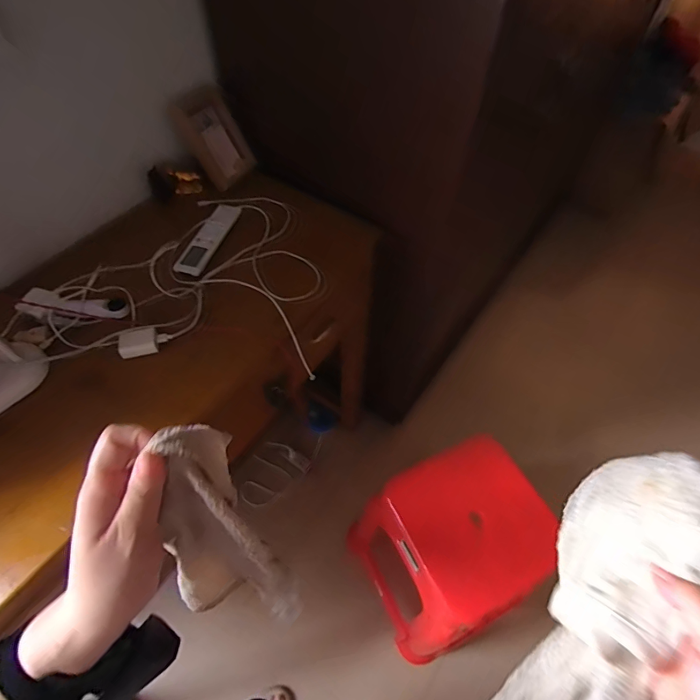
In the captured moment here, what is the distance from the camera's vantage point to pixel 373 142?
1.108m

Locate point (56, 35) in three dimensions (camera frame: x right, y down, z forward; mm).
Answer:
(-425, -454, 622)

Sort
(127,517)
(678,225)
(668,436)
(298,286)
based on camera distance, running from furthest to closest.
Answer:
(678,225)
(668,436)
(298,286)
(127,517)

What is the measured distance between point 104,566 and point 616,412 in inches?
81.39

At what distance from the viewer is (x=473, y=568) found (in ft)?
2.771

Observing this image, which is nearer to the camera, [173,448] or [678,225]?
[173,448]

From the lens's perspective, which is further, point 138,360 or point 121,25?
point 121,25

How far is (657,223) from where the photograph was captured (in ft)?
6.689

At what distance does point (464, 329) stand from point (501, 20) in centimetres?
93.3

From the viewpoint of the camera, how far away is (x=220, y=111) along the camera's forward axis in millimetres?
896

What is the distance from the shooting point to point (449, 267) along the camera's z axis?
1390mm

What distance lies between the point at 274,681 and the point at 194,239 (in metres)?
1.098

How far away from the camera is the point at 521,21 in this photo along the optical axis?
1.091 metres

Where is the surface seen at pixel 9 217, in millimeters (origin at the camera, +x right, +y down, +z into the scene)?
(-530, -206, 671)

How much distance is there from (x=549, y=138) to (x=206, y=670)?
5.635 ft

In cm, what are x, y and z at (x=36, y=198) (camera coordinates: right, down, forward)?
(-50.8, -24.5, 69.7)

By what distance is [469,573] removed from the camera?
845mm

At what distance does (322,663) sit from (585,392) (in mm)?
1609

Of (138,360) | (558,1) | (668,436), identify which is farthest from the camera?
(668,436)

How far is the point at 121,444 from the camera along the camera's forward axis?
0.270 m

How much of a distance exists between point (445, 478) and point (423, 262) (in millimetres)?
723

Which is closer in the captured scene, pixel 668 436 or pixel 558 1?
pixel 558 1

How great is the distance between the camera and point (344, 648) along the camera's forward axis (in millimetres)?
1215
